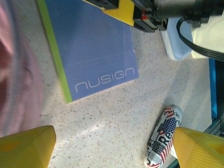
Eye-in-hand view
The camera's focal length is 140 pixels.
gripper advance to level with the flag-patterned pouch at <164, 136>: 0.15 m
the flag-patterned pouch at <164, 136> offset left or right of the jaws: Right 0.11 m
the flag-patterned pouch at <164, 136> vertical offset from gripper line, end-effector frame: Down 0.17 m
